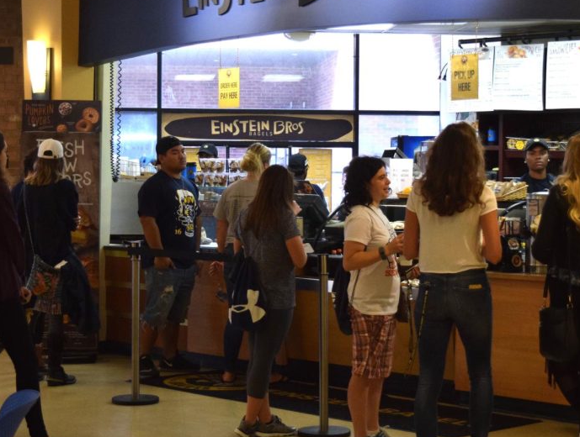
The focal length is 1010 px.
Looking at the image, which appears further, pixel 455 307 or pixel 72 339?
pixel 72 339

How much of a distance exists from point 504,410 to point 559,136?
163 inches

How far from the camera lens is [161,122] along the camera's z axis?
1185 centimetres

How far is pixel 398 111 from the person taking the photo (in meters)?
12.0

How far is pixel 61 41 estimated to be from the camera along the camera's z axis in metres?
8.42

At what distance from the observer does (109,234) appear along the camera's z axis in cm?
835

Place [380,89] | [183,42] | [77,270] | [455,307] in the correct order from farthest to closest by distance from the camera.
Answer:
[380,89], [183,42], [77,270], [455,307]

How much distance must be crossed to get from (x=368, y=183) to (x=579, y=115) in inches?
204

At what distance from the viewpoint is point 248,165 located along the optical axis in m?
6.82

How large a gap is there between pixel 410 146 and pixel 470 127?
5782 mm

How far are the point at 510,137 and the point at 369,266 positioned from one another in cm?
507

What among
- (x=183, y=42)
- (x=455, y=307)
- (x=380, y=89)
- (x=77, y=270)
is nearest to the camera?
(x=455, y=307)

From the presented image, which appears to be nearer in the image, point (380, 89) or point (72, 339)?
point (72, 339)

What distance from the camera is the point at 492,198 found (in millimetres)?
4137

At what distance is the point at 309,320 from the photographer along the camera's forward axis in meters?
6.73

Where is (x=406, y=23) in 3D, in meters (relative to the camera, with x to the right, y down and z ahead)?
(0.80, -1.34, 6.86)

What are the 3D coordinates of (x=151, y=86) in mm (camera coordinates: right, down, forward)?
(-1644, -1569, 11902)

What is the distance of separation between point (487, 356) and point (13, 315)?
2.09 metres

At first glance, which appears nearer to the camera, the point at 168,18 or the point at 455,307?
the point at 455,307

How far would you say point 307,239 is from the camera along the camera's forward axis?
690 cm

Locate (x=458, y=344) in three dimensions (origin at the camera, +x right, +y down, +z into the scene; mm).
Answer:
(989, 744, 5914)

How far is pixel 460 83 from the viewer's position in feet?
23.8

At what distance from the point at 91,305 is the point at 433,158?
338 centimetres
